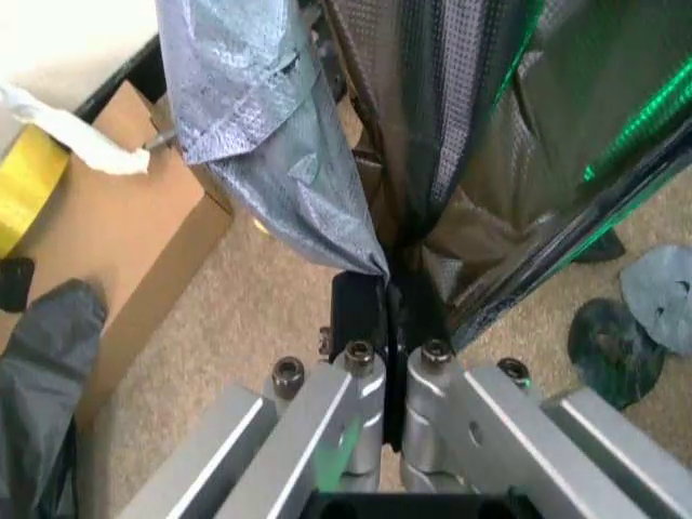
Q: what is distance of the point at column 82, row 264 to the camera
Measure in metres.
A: 0.364 metres.
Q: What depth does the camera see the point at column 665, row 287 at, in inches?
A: 10.6 inches.
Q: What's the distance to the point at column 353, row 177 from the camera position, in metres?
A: 0.114 metres.
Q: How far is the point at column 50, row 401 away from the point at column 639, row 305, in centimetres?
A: 51.4 centimetres.
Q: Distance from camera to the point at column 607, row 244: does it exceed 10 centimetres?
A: Yes.
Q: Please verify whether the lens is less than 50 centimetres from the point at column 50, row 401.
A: Yes.
